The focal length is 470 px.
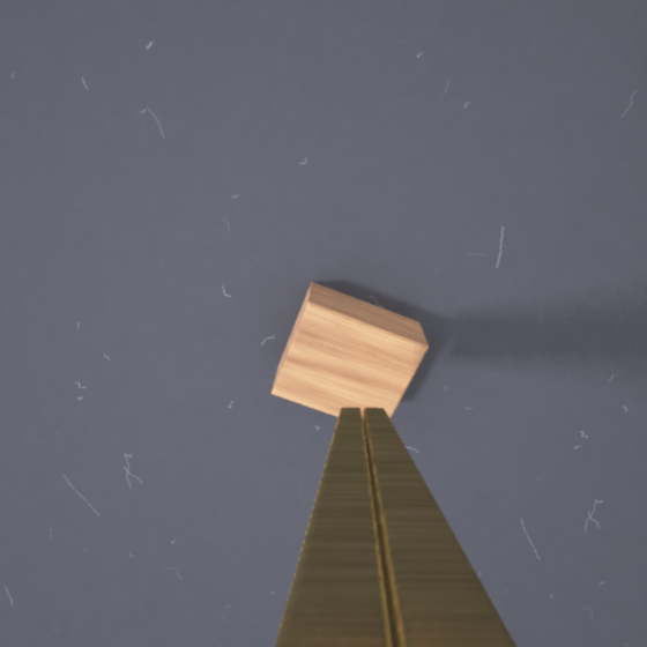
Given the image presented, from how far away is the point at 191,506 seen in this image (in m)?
0.20

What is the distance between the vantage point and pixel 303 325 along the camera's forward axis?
0.14 m

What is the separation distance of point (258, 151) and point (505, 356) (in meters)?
0.11

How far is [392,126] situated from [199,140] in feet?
0.19

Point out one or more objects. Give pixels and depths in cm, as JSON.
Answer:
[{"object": "block", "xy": [348, 355], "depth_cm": 14.5}]

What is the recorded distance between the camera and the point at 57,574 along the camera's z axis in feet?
0.71

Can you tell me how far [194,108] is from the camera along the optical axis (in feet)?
0.45

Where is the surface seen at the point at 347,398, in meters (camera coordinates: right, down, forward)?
(0.008, 0.024, 0.151)

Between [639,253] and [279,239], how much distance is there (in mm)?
114

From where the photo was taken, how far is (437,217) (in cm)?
14.7

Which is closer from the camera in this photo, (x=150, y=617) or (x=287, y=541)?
(x=287, y=541)

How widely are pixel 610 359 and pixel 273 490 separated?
136mm

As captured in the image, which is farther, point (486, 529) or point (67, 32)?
point (486, 529)

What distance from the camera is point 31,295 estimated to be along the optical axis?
0.16 meters

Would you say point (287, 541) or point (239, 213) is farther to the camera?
point (287, 541)

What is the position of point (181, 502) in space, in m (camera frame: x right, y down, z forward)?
(-0.059, 0.075, 0.198)

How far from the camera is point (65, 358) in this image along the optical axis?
0.17m

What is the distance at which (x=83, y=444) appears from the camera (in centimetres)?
18.7
